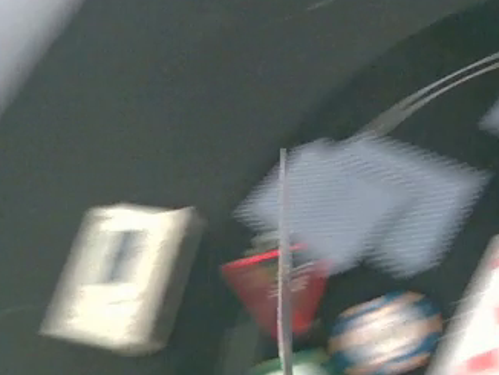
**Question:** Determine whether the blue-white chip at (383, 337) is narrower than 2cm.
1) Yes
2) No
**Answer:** 2

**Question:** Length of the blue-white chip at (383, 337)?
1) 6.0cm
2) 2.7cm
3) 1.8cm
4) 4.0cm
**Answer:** 1

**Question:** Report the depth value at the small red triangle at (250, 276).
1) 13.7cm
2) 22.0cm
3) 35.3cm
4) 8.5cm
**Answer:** 3

